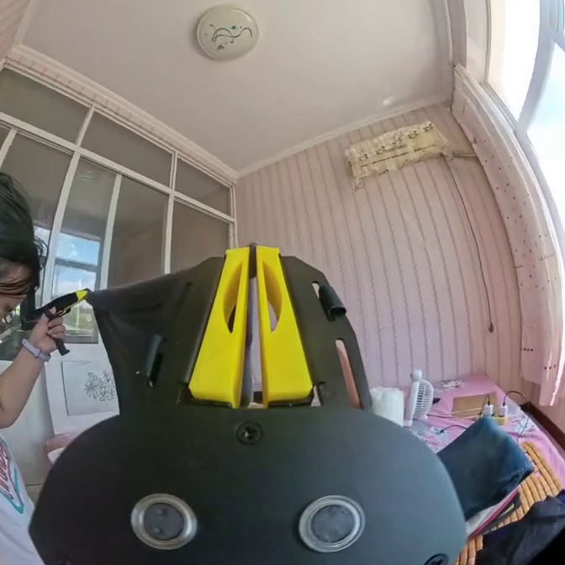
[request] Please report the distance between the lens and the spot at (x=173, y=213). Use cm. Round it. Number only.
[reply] 193
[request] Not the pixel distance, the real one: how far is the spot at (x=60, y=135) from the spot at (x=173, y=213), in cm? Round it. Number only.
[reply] 119
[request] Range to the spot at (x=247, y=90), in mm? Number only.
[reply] 1504
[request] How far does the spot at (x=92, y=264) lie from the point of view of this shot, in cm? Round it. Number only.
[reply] 128
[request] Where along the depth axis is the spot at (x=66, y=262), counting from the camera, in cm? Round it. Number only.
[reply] 111
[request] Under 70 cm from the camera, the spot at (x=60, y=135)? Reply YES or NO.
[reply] NO
